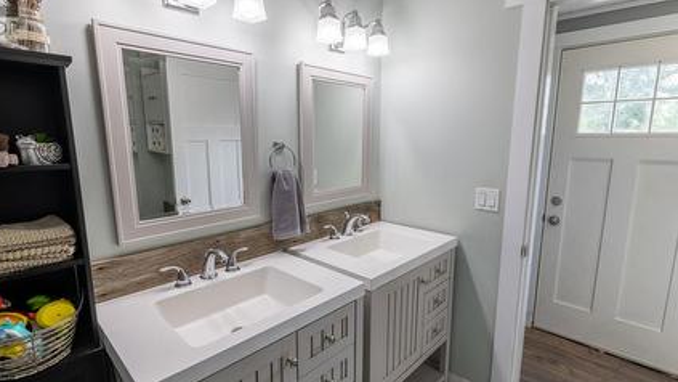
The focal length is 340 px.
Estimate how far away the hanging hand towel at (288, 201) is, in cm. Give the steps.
Opposite edges: (285, 169), (289, 240)
Physical size ~ 32.5 cm
Size in the image = sqrt((289 - 285)**2 + (240 - 169)**2) = 71 px
Depth = focal length * physical size / size in the image = 340 * 32.5 / 71 = 155.6 cm
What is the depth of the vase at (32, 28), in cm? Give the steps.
Opposite edges: (29, 9), (29, 49)
Physical size ~ 9.5 cm
Size in the image = 49 - 9 = 40 px
Depth = focal length * physical size / size in the image = 340 * 9.5 / 40 = 80.8 cm
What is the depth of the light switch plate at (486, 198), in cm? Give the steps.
Opposite edges: (474, 199), (499, 199)
Physical size ~ 12.8 cm
Size in the image = 499 - 474 = 25 px
Depth = focal length * physical size / size in the image = 340 * 12.8 / 25 = 174.1 cm
